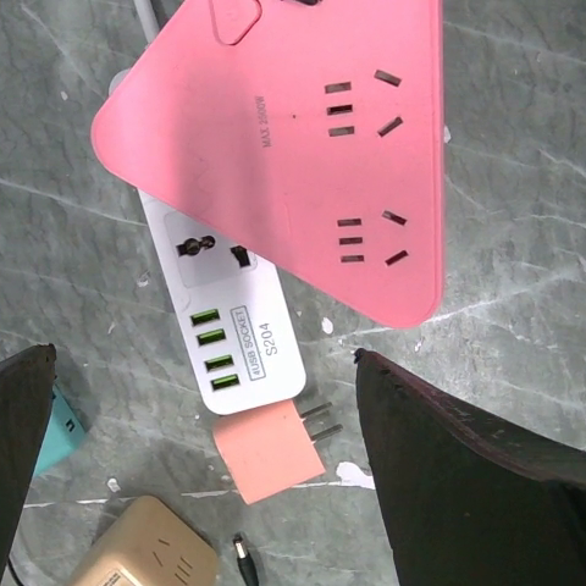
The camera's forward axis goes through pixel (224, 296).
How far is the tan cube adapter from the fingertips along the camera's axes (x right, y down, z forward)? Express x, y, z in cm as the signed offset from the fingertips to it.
[-2.9, 9.9, 9.0]
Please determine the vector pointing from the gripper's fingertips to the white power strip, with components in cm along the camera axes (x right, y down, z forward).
[0.6, -2.4, 8.5]
